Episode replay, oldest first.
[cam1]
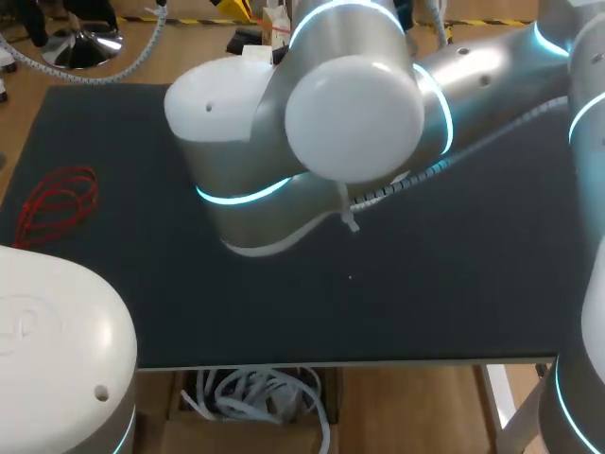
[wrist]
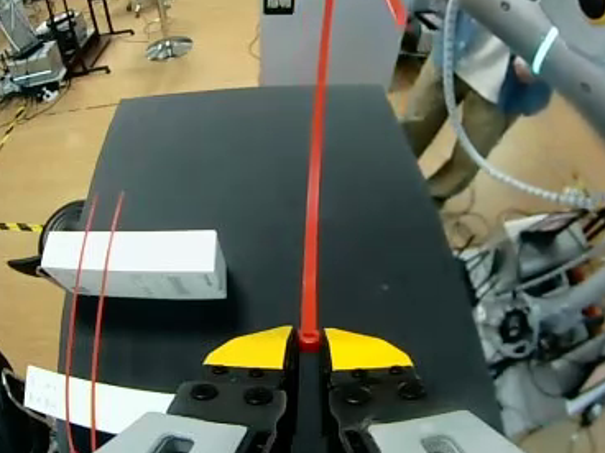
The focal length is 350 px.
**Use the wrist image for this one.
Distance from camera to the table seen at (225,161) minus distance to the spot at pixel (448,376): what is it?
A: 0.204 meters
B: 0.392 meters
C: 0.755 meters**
A: 0.204 meters

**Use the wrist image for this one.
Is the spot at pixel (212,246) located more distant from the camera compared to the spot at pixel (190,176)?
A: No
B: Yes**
A: No

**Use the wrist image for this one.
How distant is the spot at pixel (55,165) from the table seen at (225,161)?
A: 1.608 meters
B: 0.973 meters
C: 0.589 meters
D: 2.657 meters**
A: 1.608 meters

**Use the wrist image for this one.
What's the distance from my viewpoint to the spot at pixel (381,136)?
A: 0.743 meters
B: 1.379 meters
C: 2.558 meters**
A: 0.743 meters

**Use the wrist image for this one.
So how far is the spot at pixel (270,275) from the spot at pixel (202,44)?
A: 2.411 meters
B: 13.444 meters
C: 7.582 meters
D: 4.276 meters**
A: 2.411 meters

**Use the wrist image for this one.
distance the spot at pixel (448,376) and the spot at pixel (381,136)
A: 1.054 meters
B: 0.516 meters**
B: 0.516 meters

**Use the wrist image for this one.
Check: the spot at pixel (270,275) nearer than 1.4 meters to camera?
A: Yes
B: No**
A: Yes

